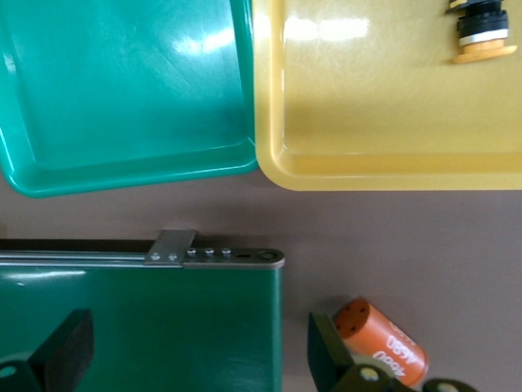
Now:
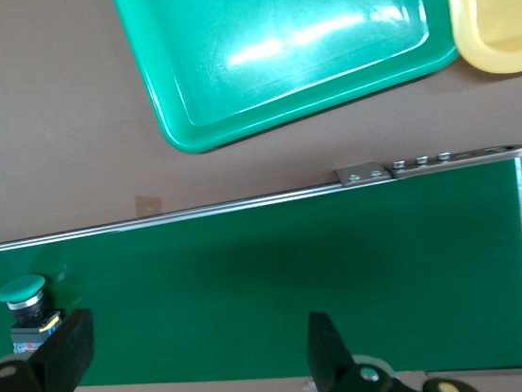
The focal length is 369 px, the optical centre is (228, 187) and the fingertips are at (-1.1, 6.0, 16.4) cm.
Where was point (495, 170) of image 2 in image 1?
[258, 276]
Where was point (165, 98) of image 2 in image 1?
[10, 141]
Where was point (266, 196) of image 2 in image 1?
[83, 253]
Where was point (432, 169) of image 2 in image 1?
[211, 266]
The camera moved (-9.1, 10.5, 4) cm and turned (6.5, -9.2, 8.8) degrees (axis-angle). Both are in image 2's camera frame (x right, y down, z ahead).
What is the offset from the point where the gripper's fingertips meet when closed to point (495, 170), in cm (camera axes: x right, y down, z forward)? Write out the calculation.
Match in image 1: (258, 276)
Lens distortion: small
With the camera's turn undone = (258, 276) rotated by (-6.5, 9.2, -8.8) degrees = (339, 314)
Parallax in x = 339 − 495 = -156 px
Pixels from centre = 339 − 228 = 111 px
Depth = (focal length × move right − pixels from centre × move ahead) ÷ parallax = (369 × (-9.1) − 111 × 4) ÷ (-156) = (-3357.9 − 444) ÷ (-156) = -3801.9 ÷ (-156) = 24.4 cm
Right of the camera ≈ 17.9 cm
Down from the camera ≈ -1.2 cm
Offset = (right, down, depth) − fingertips = (17.9, -1.2, 24.4) − (-1.1, 6.0, 16.4) = (19.0, -7.2, 8.0) cm
Between the fingers? no
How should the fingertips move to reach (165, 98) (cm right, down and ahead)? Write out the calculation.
Match in image 1: (10, 141)
Lens distortion: small
With the camera's turn undone = (10, 141) rotated by (-6.5, 9.2, -8.8) degrees = (83, 212)
Parallax in y = 212 − 98 = 114 px
Pixels from centre = 212 − 187 = 25 px
Depth = (focal length × move down − pixels from centre × move ahead) ÷ parallax = (369 × 10.5 − 25 × 4) ÷ 114 = (3874.5 − 100) ÷ 114 = 3774.5 ÷ 114 = 33.1 cm
Right of the camera = (x − centre x) × depth ÷ focal length = (165 − 228) × 33.1 ÷ 369 = -5.7 cm
Down from the camera = (y − centre y) × depth ÷ focal length = (98 − 187) × 33.1 ÷ 369 = -8.0 cm
Offset = (right, down, depth) − fingertips = (-5.7, -8.0, 33.1) − (-1.1, 6.0, 16.4) = (-4.6, -14.0, 16.7) cm
Between the fingers? no
